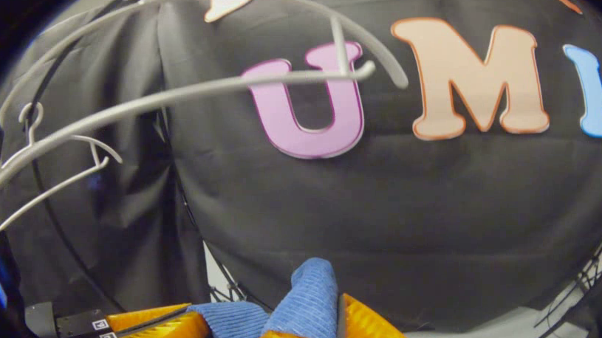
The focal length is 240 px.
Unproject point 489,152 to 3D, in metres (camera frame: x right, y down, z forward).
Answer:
(0.409, -0.060, 0.400)

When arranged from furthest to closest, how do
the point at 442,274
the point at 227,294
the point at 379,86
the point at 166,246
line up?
the point at 227,294 > the point at 166,246 > the point at 442,274 > the point at 379,86

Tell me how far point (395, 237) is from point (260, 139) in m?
0.446

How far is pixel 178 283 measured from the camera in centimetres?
65.7

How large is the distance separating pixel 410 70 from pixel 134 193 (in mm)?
772

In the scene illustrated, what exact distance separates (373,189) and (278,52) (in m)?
0.448

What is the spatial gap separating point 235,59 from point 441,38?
0.501m

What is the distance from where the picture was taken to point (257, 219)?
670 mm

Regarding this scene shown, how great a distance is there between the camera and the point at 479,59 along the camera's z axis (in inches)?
13.23

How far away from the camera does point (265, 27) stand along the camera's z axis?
1.671 feet

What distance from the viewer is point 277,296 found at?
2.694 feet

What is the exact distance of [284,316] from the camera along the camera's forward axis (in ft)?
0.311

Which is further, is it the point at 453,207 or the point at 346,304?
the point at 453,207

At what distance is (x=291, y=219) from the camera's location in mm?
631

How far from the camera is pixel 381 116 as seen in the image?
480 millimetres

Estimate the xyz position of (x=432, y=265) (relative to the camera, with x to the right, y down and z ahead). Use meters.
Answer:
(0.354, 0.289, 0.516)

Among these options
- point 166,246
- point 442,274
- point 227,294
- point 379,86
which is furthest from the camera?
point 227,294

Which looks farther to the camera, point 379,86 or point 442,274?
point 442,274

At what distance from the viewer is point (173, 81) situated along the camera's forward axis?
2.154 ft

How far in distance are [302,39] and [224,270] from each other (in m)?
0.965

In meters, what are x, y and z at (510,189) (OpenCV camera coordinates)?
(0.488, 0.032, 0.391)

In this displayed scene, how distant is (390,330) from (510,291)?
84.5cm
